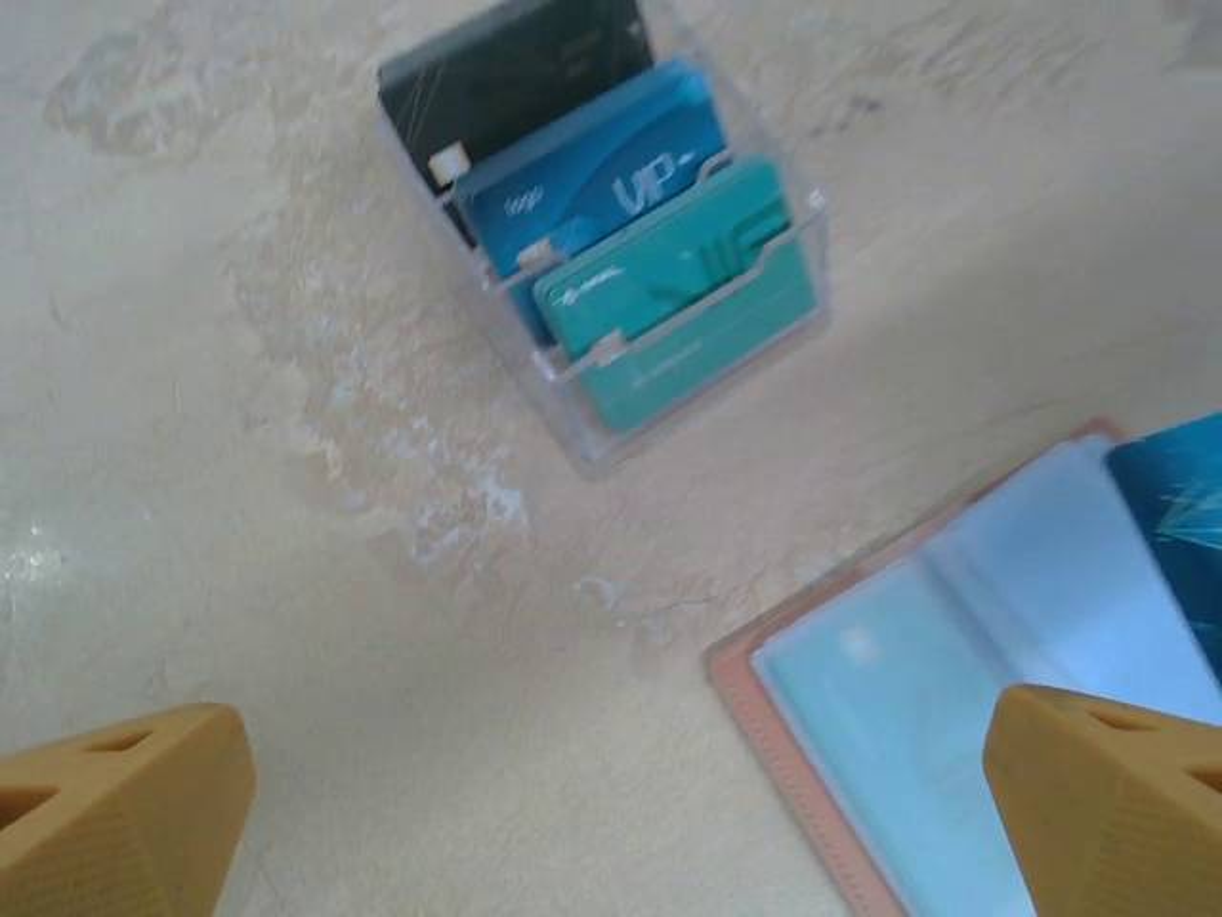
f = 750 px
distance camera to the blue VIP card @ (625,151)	0.232 m.
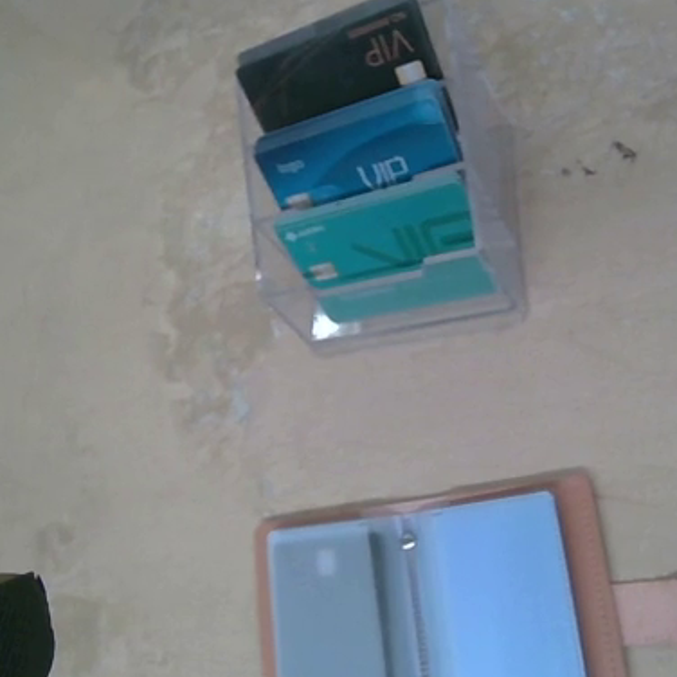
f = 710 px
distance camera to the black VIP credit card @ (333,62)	0.288 m.
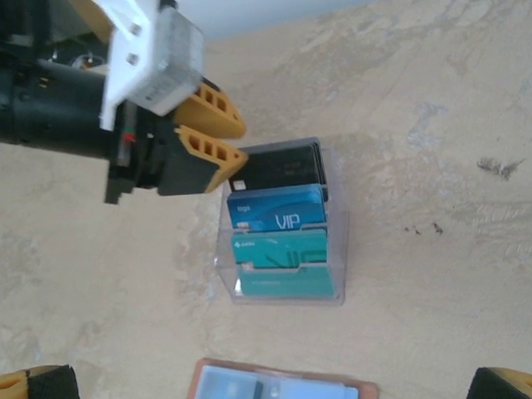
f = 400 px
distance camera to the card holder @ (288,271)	0.336 m.
